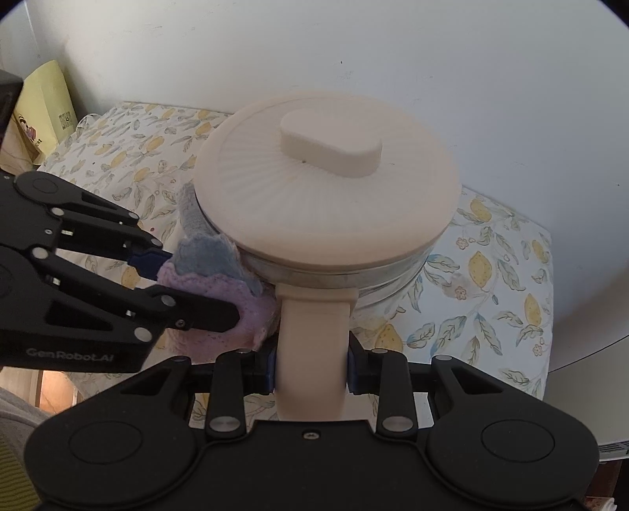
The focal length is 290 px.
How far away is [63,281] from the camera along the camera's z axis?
3.07 inches

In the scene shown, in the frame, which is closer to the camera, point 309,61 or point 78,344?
point 78,344

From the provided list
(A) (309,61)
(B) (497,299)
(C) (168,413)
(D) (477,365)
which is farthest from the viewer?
(A) (309,61)

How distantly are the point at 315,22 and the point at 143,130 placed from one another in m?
0.410

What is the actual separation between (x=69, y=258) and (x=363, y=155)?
434mm

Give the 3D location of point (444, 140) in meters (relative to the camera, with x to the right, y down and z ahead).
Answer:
(0.187, -0.189, 0.353)

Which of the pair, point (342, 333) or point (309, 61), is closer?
point (342, 333)

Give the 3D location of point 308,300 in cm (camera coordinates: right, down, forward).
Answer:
(-0.2, 1.1, 11.4)

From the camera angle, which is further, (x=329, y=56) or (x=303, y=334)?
(x=329, y=56)

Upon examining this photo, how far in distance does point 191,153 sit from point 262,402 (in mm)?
393

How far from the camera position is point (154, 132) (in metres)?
0.470

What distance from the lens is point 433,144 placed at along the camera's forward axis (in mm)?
132

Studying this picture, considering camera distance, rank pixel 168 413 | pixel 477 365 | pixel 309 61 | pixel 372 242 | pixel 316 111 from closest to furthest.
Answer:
pixel 168 413
pixel 372 242
pixel 316 111
pixel 477 365
pixel 309 61

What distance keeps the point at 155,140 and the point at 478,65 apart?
21.34 inches

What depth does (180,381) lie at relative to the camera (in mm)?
74

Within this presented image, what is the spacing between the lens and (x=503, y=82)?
238 mm

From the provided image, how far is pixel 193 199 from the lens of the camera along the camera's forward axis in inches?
4.92

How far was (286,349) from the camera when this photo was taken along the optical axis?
107 millimetres

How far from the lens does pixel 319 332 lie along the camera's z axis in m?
0.109

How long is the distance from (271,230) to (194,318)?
0.197 feet

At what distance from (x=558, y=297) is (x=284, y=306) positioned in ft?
1.951

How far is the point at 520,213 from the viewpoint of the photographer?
36.7cm

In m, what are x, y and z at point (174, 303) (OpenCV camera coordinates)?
(-0.062, 0.014, 0.120)
